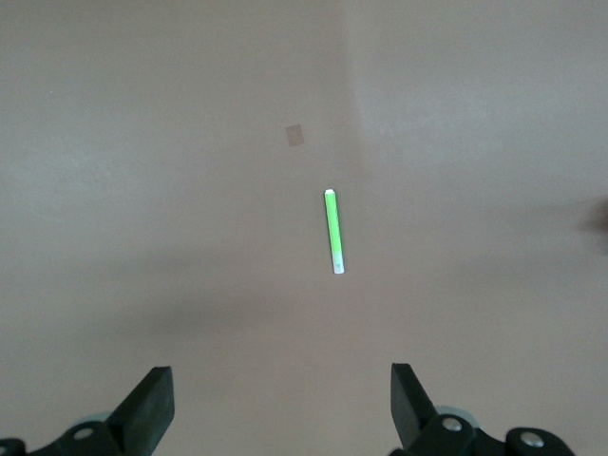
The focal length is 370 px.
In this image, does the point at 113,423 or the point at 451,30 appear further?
the point at 451,30

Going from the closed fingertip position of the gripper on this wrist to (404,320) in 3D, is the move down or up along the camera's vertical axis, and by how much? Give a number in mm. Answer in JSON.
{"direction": "down", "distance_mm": 83}

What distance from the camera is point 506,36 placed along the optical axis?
54.5 cm

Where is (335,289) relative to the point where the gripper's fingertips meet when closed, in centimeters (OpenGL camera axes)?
(5.7, -3.0, -43.0)

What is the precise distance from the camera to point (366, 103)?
0.556m

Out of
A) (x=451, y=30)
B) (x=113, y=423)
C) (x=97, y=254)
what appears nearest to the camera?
(x=113, y=423)

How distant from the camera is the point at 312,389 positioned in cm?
61.7

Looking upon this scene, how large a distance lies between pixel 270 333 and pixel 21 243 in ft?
1.383

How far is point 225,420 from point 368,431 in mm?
245

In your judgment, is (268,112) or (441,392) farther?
(441,392)

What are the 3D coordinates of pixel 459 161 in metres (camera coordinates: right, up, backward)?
(0.236, 0.110, -0.569)

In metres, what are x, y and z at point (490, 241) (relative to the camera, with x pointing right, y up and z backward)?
(0.294, -0.015, -0.586)

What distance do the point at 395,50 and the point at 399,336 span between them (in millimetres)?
448

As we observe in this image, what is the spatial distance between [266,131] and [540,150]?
425 millimetres

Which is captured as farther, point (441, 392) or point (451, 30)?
point (441, 392)

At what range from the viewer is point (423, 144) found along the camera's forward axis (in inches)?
22.25

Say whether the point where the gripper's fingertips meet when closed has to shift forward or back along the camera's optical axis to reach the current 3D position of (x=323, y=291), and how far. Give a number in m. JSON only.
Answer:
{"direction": "forward", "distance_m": 0.430}

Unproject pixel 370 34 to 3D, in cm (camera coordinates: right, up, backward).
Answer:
(9.5, 29.3, -54.3)

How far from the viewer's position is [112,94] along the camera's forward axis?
551 millimetres

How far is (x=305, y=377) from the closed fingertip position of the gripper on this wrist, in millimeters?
485

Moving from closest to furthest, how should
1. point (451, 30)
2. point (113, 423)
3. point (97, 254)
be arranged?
point (113, 423), point (451, 30), point (97, 254)

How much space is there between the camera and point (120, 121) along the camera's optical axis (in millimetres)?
556

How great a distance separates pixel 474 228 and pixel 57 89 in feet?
2.218

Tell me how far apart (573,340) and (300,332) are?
0.456 m

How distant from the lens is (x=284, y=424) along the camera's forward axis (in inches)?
24.61

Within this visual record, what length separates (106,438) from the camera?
10.1 cm

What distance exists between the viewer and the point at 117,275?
58.8 cm
